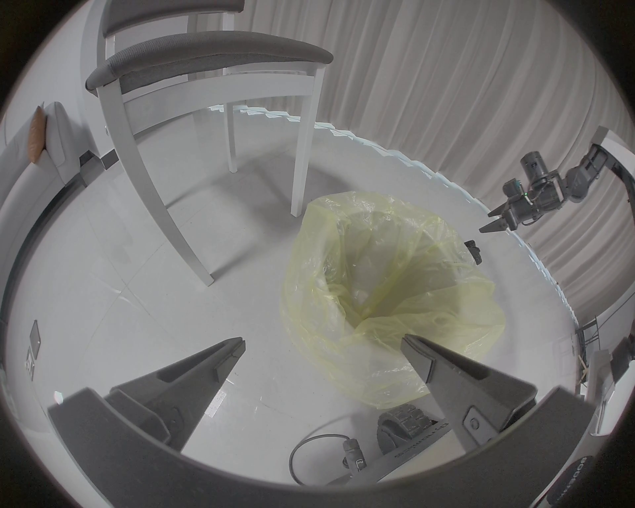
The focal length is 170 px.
(1) What distance separates the point at 195,126 from the camera? In metres, please. Digits only.
Solution: 0.924
(2) Work out which of the point at 286,216 and the point at 362,332 is closer to the camera.
Solution: point at 362,332
(3) From this vantage point, how far off is the point at 401,138? In metres, please. Digits only.
Solution: 0.992
(4) Find the depth of the point at 459,169. In metres, please. Digits only.
Solution: 0.923
(5) How far is the point at 401,138 from the point at 290,368? In metres, please. Digits only.
Solution: 1.419
(6) Would you say the point at 205,338 sits under 0.57 metres away from the camera?
Solution: Yep.
(7) Please tell me the depth of the point at 290,368 as seen from the camera. In metres, please. Digits only.
Solution: 0.317
